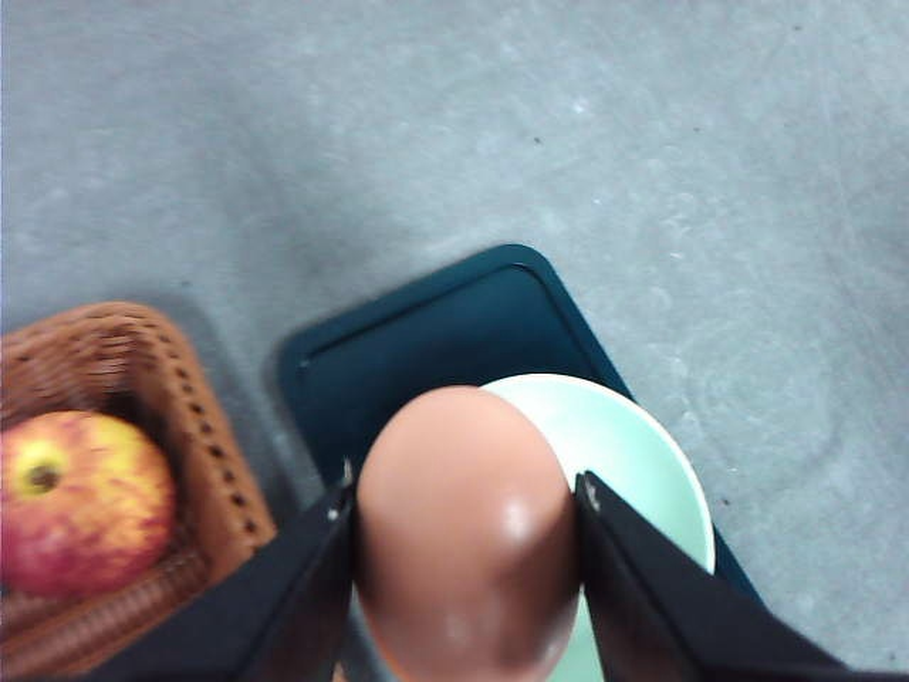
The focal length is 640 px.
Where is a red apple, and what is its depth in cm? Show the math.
Position in the image: (90, 500)
Opposite edges: (88, 412), (88, 594)
Size in the image = 594 - 412 = 182 px
Real size: about 6.9 cm
Depth = focal length * real size / size in the image = 640 * 6.9 / 182 = 24.3 cm
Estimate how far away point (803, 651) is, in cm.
7.2
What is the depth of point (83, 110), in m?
0.378
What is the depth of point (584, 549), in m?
0.109
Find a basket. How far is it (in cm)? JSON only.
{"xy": [115, 358], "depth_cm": 28.7}
